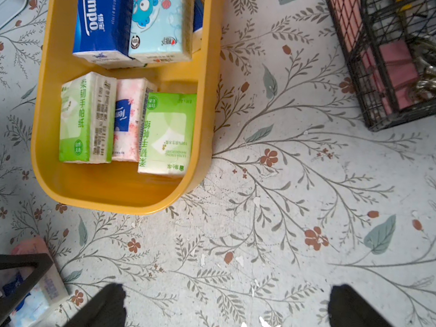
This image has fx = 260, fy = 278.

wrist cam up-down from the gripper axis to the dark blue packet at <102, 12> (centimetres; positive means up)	8.9
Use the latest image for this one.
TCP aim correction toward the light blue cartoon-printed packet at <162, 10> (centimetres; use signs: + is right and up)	[-5.9, 9.0]
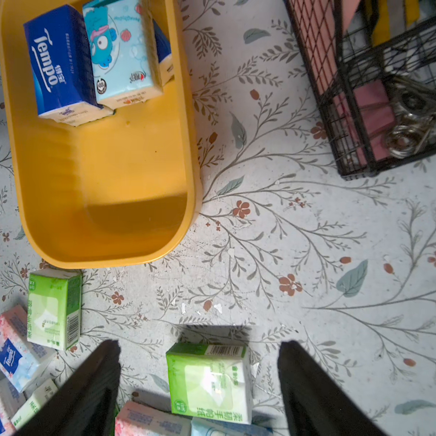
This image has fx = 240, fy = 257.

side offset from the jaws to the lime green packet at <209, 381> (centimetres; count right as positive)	0.5
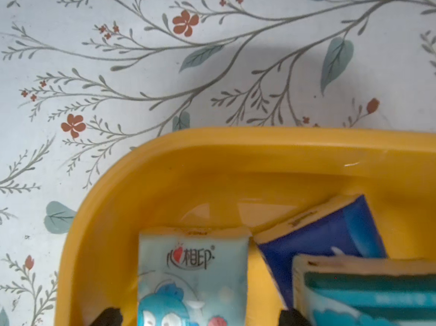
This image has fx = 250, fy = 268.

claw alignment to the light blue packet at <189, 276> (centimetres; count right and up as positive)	[-0.7, 0.7]
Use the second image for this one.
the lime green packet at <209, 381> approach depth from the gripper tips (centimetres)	6.9
